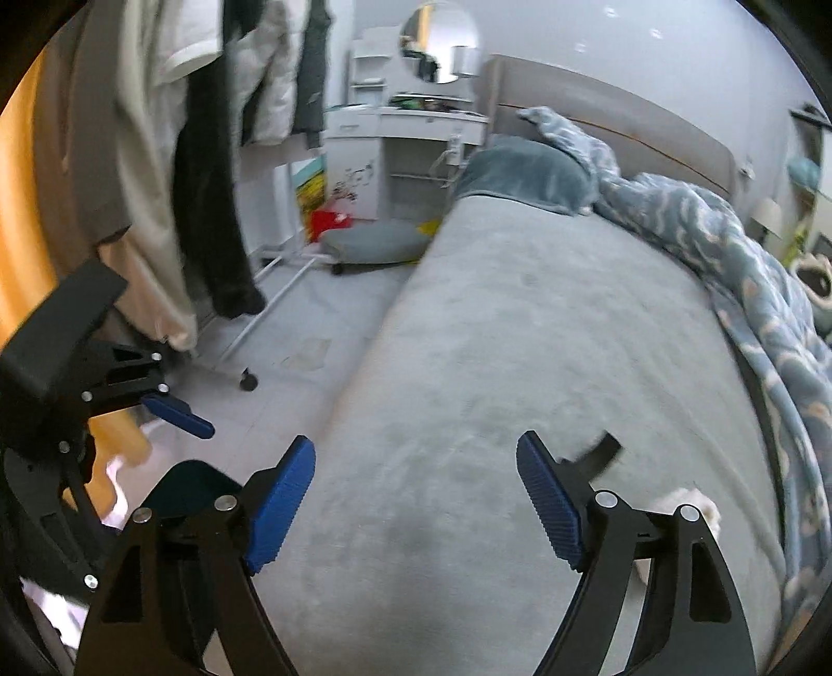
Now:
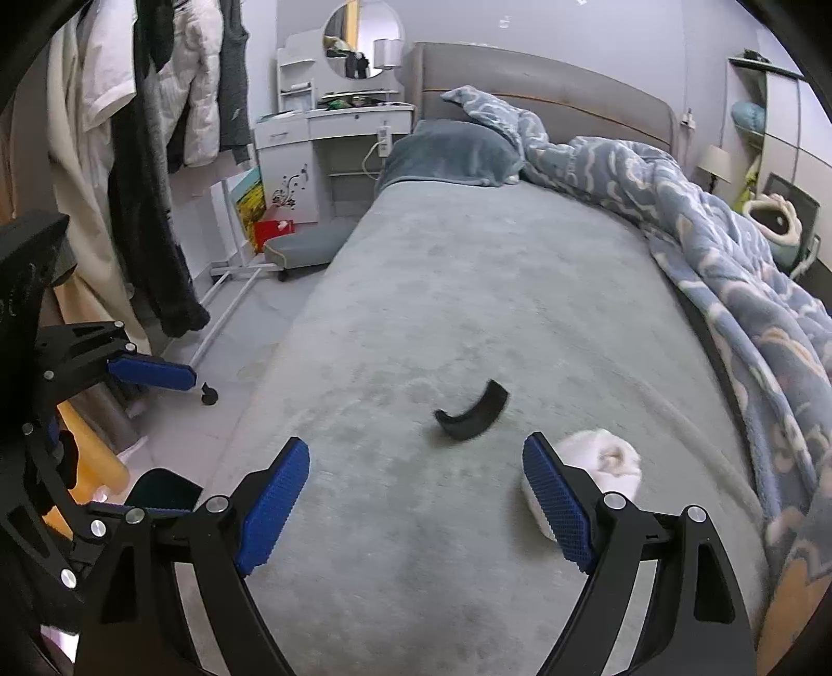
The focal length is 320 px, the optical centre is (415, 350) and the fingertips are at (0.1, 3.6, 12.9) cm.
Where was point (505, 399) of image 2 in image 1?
[616, 451]
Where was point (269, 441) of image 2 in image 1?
[372, 470]
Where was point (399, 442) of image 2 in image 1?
[518, 486]
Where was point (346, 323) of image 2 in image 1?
[450, 345]
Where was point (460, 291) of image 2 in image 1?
[560, 327]
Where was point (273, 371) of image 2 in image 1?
[370, 387]
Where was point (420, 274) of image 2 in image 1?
[518, 302]
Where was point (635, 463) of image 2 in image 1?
[717, 521]
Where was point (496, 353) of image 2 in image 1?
[598, 400]
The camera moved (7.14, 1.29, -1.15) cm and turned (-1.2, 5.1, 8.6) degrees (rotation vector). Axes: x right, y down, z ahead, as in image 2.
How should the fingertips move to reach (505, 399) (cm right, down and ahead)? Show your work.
Match in image 1: (616, 451)
Lens distortion: too large to triangulate
Depth ≈ 20.3 cm
Right of the camera ≈ 5.9 cm
Down from the camera ≈ 3.2 cm
From the fingertips = (right, down, depth) - fingertips = (5.9, 3.2, 20.3) - (0.1, 3.6, 12.9) = (5.8, -0.4, 7.4) cm
Would closing now pinch that exact spot? no
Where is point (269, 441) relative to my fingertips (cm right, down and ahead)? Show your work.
Match in image 1: (372, 470)
Lens distortion: too large to triangulate
Depth ≈ 20.3 cm
Right of the camera ≈ -10.3 cm
Down from the camera ≈ 6.4 cm
From the fingertips = (right, down, depth) - fingertips = (-10.3, 6.4, 20.3) - (0.1, 3.6, 12.9) = (-10.4, 2.8, 7.4) cm
Would closing now pinch that exact spot? no
